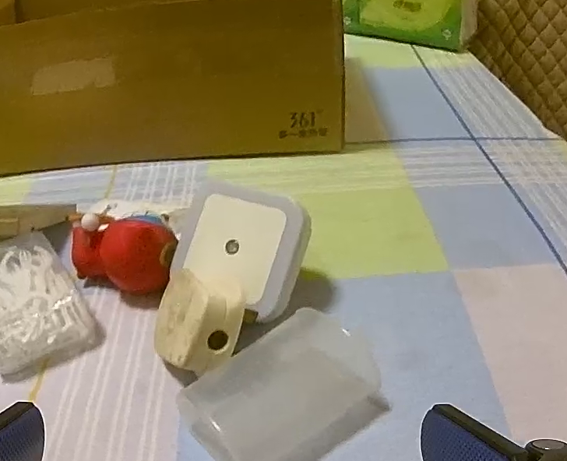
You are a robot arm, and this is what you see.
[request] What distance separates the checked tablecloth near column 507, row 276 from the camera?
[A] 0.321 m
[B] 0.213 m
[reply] A
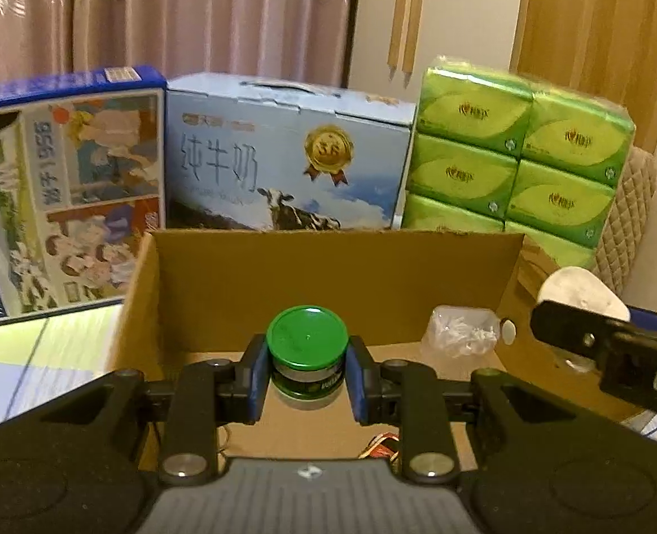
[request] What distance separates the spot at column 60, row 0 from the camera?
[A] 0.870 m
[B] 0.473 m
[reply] A
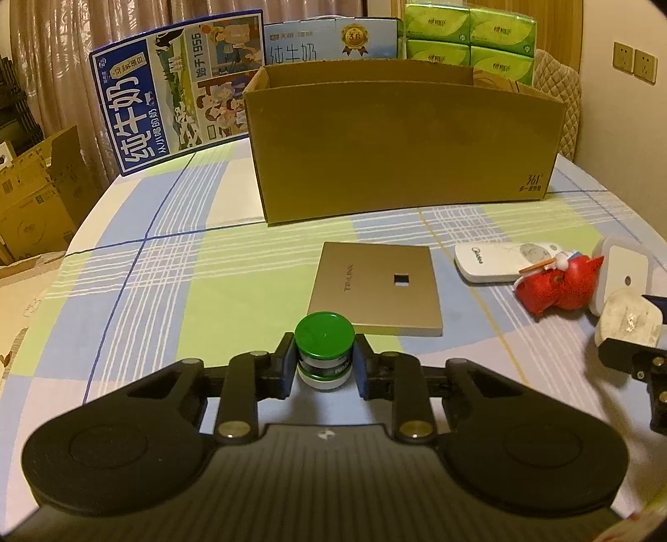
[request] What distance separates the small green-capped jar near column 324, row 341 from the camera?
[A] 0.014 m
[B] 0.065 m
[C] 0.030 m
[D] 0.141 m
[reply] D
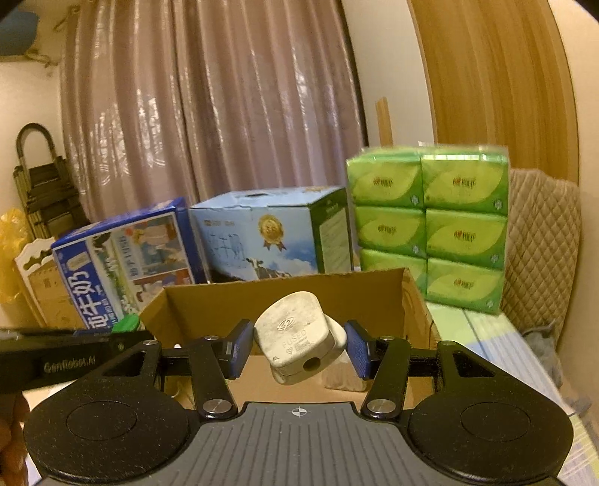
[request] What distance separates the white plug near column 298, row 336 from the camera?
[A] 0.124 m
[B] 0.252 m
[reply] A
